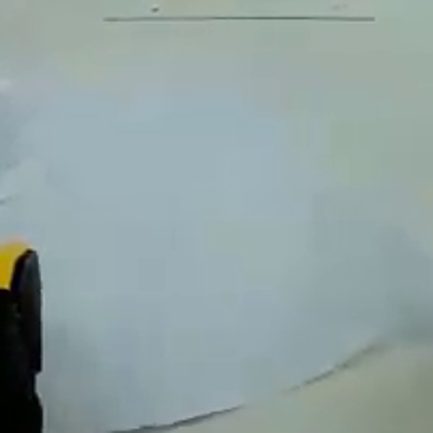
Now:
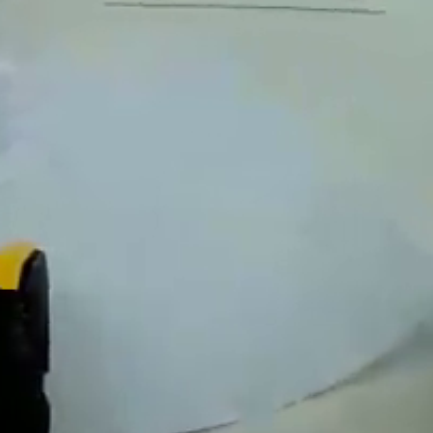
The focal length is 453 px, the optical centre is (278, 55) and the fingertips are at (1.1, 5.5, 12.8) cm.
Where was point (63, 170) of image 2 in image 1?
[67, 183]
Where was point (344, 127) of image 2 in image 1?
[339, 132]
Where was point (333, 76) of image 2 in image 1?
[328, 82]
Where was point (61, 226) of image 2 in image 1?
[65, 235]
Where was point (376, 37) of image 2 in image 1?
[369, 43]
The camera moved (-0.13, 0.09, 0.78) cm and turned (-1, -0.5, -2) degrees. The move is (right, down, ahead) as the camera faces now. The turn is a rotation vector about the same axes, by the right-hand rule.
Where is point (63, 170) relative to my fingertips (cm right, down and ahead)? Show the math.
Match in image 1: (67, 183)
Lens distortion: too large to triangulate
Depth ≈ 18.3 cm
Right of the camera ≈ -9.7 cm
Down from the camera ≈ 5.2 cm
From the fingertips = (right, down, depth) - fingertips = (-9.7, 5.2, 18.3) - (1.1, 5.5, 12.8) = (-10.8, -0.3, 5.5) cm
Would closing now pinch that exact spot? no
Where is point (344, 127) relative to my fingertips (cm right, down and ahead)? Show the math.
Match in image 1: (339, 132)
Lens distortion: small
With the camera's turn undone = (339, 132) rotated by (1, 0.5, 2) degrees = (340, 126)
Disparity in x = 340 - 344 = -4 px, too small to triangulate
Depth ≈ 21.3 cm
Right of the camera = (x - centre x) · depth / focal length = (344 - 278) · 21.3 / 453 = 3.1 cm
Down from the camera = (y - centre y) · depth / focal length = (127 - 55) · 21.3 / 453 = 3.4 cm
From the fingertips = (right, down, depth) - fingertips = (3.1, 3.4, 21.3) - (1.1, 5.5, 12.8) = (2.0, -2.1, 8.5) cm
Would closing now pinch that exact spot? no
